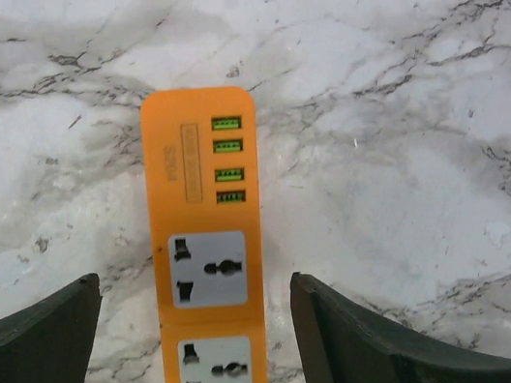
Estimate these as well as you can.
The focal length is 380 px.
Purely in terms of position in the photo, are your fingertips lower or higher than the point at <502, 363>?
Higher
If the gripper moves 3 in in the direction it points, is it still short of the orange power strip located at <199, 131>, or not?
Nope
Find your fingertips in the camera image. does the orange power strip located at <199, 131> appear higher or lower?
Higher
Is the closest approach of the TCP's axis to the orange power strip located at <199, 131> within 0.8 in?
Nope
